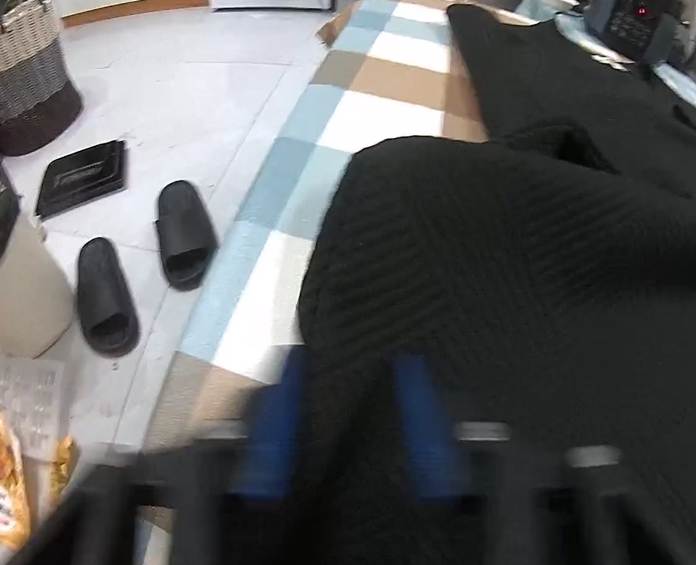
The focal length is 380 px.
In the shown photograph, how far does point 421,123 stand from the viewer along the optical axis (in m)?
0.238

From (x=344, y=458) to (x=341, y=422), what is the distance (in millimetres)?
12

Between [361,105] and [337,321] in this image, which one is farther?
[361,105]

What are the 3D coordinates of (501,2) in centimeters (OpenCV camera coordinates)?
(60.3, -108.8, 110.6)

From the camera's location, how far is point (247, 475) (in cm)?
6.8

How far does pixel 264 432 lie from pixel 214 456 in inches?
0.53

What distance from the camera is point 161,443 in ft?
0.406

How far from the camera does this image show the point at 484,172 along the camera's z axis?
0.510 feet

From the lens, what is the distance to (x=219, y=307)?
0.157 meters

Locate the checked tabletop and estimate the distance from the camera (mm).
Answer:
(393,77), 271 mm

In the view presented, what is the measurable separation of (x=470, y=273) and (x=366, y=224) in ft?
0.158

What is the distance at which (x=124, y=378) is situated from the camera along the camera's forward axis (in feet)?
2.054

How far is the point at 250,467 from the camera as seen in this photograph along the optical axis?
0.231 ft

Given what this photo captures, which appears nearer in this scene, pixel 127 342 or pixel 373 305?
pixel 373 305

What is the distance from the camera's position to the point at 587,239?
15.7 cm

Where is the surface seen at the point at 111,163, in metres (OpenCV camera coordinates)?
(-0.667, -0.326, 0.888)

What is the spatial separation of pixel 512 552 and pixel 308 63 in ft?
4.985

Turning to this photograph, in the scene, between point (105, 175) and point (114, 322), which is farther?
point (105, 175)
